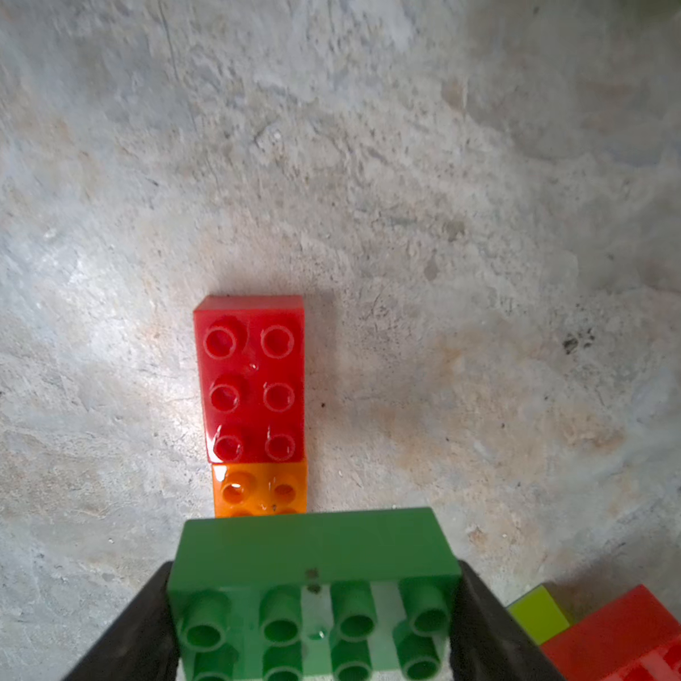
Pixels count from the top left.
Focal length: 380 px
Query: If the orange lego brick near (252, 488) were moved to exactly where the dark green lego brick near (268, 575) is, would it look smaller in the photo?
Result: no
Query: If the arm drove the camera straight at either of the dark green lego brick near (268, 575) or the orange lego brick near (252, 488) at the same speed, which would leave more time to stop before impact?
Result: the orange lego brick
